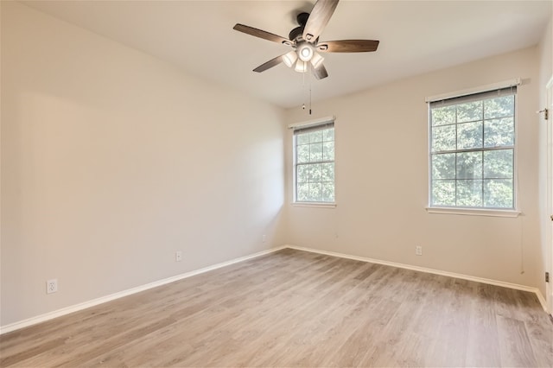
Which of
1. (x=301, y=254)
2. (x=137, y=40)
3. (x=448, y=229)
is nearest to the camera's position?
(x=137, y=40)

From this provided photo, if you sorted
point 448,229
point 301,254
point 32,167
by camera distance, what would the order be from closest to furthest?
point 32,167 → point 448,229 → point 301,254

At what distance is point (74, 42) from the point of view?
2.57m

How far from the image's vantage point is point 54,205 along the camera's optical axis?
2451 millimetres

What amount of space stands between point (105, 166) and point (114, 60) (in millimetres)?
1177

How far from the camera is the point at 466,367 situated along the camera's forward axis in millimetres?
1708

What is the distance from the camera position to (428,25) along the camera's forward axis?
99.7 inches

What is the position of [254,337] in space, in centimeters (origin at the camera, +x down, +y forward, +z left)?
(123, 208, 18)

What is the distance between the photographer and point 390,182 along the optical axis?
13.0 ft

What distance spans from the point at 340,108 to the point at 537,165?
264 centimetres

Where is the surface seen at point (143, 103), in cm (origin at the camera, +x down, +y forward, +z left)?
(-97, 312, 160)

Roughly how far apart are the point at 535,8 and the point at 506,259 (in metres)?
2.60

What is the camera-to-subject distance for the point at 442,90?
3.48 m

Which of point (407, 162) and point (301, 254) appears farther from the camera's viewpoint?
point (301, 254)

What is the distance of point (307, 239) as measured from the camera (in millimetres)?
4941

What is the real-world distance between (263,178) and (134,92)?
2411mm

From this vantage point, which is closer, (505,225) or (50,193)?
(50,193)

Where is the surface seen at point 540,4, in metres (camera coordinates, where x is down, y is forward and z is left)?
(-1.56, 2.25, -2.29)

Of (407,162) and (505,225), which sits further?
(407,162)

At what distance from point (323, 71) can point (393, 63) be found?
1.19m

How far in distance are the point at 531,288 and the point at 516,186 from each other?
1151 millimetres

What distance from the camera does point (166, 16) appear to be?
2434 millimetres

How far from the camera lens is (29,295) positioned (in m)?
2.30
